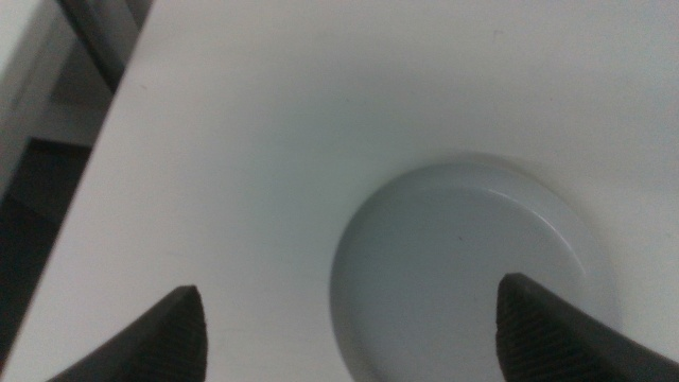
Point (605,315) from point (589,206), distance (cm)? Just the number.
8.1
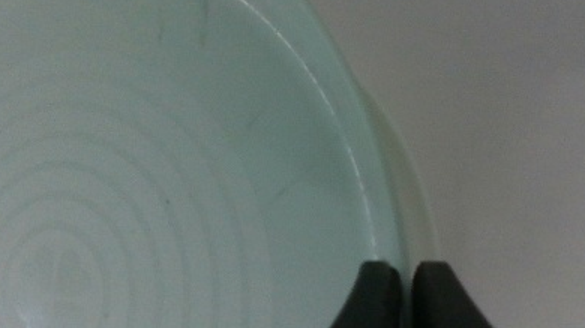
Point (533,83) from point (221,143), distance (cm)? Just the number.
9.3
